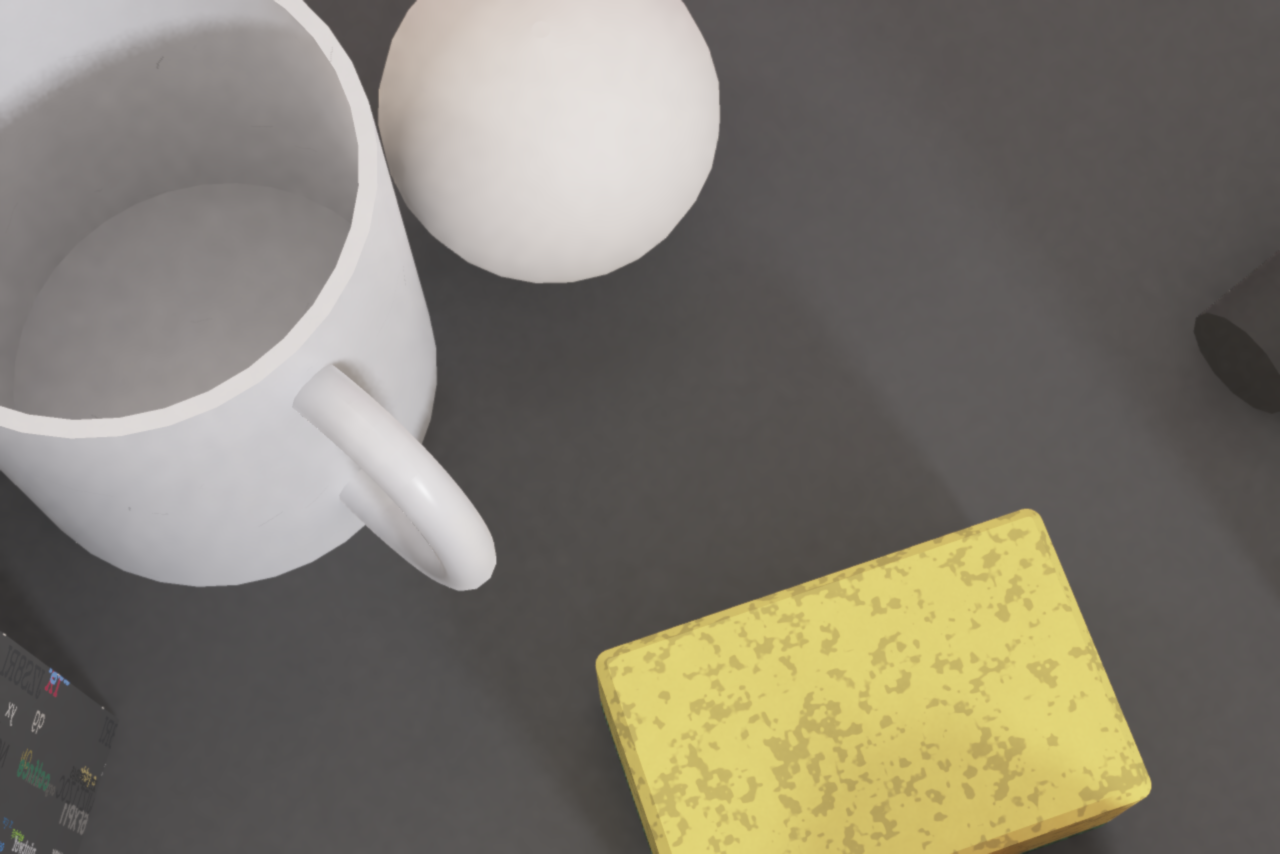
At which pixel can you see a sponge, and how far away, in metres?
[879, 711], 0.378 metres

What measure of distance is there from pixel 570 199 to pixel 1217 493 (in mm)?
144

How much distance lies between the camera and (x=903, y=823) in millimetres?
372

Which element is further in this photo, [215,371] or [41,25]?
[215,371]

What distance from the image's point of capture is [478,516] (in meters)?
0.362

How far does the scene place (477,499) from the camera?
0.432 metres

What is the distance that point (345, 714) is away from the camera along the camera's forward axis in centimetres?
41.9

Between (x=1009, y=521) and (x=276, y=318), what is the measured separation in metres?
0.155

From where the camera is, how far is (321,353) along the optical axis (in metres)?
0.349

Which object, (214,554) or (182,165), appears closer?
(214,554)

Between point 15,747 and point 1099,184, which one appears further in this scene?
point 1099,184

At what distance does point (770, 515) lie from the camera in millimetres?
430

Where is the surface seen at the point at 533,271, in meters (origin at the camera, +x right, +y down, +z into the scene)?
(-0.020, -0.030, 0.412)

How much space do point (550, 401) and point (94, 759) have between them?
0.372 feet

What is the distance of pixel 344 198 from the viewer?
17.05 inches

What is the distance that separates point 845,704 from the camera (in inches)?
14.88

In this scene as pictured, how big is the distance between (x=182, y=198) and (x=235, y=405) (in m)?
0.122

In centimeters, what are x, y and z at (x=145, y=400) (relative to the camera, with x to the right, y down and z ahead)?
(-10.0, -0.5, 43.5)
